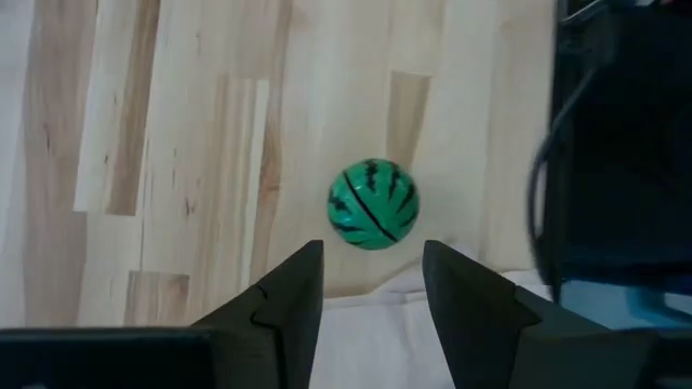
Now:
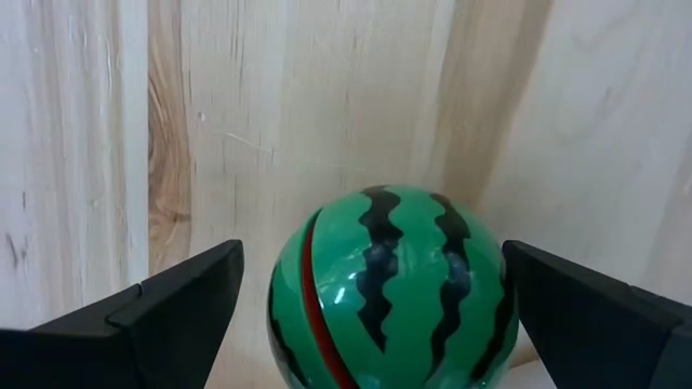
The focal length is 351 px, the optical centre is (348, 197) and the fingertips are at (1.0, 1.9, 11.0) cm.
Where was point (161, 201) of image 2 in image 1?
[265, 181]
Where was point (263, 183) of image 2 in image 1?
[313, 169]
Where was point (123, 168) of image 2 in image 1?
[249, 165]
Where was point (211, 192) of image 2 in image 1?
[289, 174]
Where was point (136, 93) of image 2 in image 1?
[259, 130]
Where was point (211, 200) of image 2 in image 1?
[289, 178]
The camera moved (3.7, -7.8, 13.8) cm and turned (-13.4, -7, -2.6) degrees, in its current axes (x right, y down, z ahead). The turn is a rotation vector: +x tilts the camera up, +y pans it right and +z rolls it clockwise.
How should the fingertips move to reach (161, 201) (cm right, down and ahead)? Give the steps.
In image 1: (265, 181)
Lens distortion: small
Without the rotation = (265, 181) rotated by (13.4, 7, 2.6) degrees = (310, 95)
Disparity in x = 310 - 161 = 149 px
Pixels from centre = 310 - 348 = -38 px
Depth = (focal length * move right - pixels from centre * move ahead) / disparity = (351 * 3.7 - (-38) * 13.8) / 149 = (1298.7 - (-524.4)) / 149 = 1823.1 / 149 = 12.2 cm
Right of the camera = (x - centre x) * depth / focal length = (161 - 348) * 12.2 / 351 = -6.5 cm
Down from the camera = (y - centre y) * depth / focal length = (201 - 197) * 12.2 / 351 = 0.1 cm
Offset = (right, down, depth) - fingertips = (-6.5, 0.1, 12.2) - (1.0, 1.9, 11.0) = (-7.5, -1.8, 1.2) cm
Between the fingers? no
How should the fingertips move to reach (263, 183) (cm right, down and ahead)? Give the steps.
In image 1: (313, 169)
Lens distortion: small
Without the rotation = (313, 169) rotated by (13.4, 7, 2.6) degrees = (359, 83)
Disparity in y = 83 - 183 = -100 px
Pixels from centre = 83 - 197 = -114 px
Depth = (focal length * move down - pixels from centre * move ahead) / disparity = (351 * (-7.8) - (-114) * 13.8) / (-100) = (-2737.8 - (-1573.2)) / (-100) = -1164.6 / (-100) = 11.6 cm
Right of the camera = (x - centre x) * depth / focal length = (263 - 348) * 11.6 / 351 = -2.8 cm
Down from the camera = (y - centre y) * depth / focal length = (183 - 197) * 11.6 / 351 = -0.5 cm
Offset = (right, down, depth) - fingertips = (-2.8, -0.5, 11.6) - (1.0, 1.9, 11.0) = (-3.8, -2.4, 0.6) cm
Between the fingers? no
